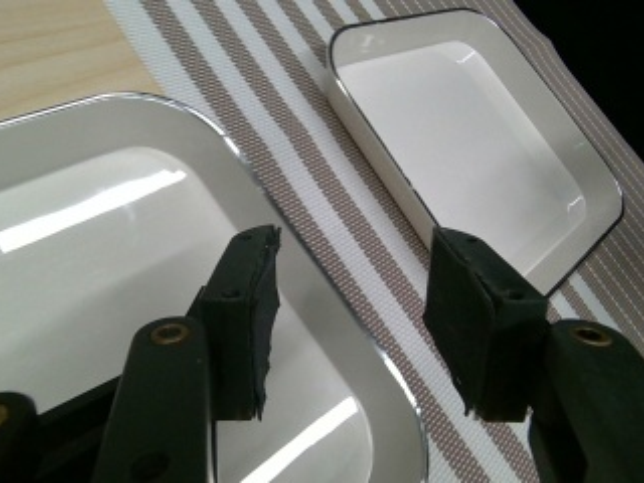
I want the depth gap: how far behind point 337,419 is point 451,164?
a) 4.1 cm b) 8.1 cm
b
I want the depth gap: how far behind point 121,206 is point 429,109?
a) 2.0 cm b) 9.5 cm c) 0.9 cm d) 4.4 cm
b
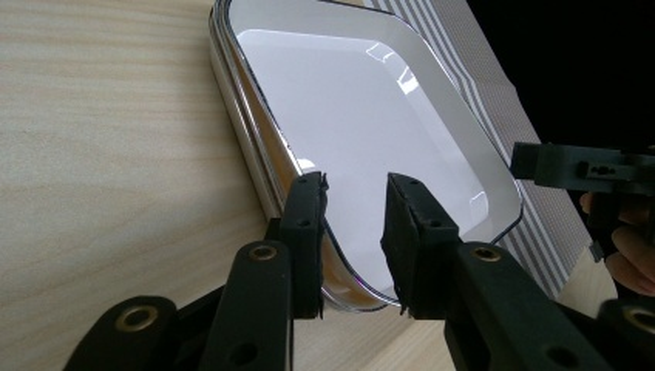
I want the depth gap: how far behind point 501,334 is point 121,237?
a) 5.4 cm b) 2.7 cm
a
